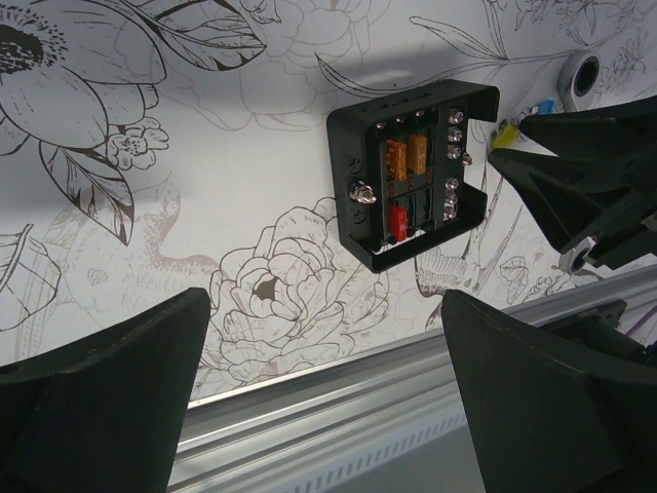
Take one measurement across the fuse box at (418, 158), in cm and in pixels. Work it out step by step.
True span ≈ 9.1 cm
Endpoints: (410, 89), (429, 248)
Span in the image = √((429 - 410)² + (248 - 89)²) = 160 px
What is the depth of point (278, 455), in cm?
31.1
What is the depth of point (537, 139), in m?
0.271
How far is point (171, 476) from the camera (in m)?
0.262
